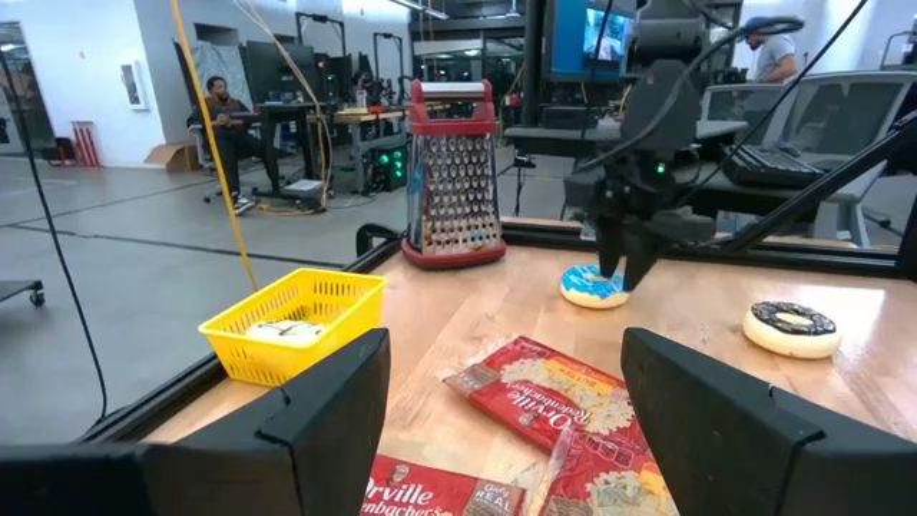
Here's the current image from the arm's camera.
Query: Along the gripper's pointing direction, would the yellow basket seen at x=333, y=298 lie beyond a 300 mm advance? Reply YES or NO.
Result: YES.
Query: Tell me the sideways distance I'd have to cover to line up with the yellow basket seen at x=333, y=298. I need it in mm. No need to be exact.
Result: Left: 155 mm.
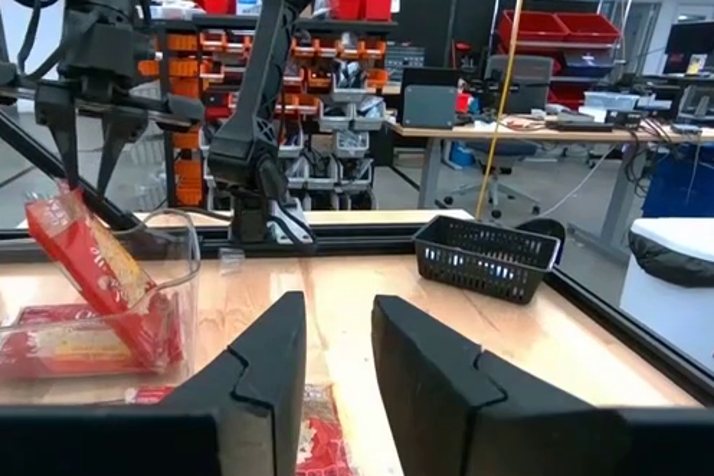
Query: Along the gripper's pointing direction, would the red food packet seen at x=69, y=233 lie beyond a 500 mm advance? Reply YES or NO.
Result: NO.
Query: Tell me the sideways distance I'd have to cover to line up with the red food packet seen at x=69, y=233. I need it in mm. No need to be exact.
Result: Left: 184 mm.
